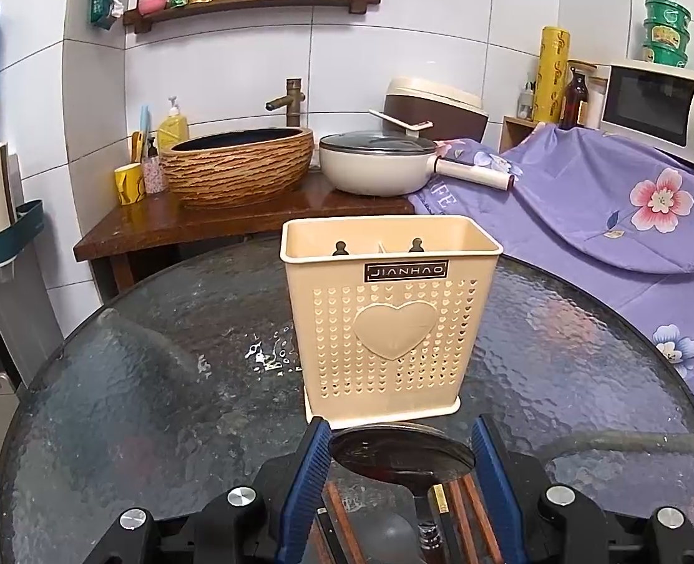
From where the picture was taken, point (690, 457) is about 0.23 metres away.
A straight line from the brown-handled spoon at (402, 455) to the cream utensil holder at (389, 305) would be 0.13 metres long.
The depth of the microwave at (673, 105) exceeds that of the purple flowered cloth at (685, 255) by 0.09 metres.
Between the microwave at (673, 105) and the purple flowered cloth at (685, 255), the distance is 0.43 metres.
Between the cream utensil holder at (389, 305) and the woven basin at (239, 165), the object deeper in the scene is the woven basin.
Between the white pan at (379, 161) and the brown-handled spoon at (402, 455), the nearer to the camera turns out to be the brown-handled spoon.
The estimated depth of point (498, 132) from the camera is 1.26 metres.
The range from the camera to point (226, 126) is 1.10 metres.
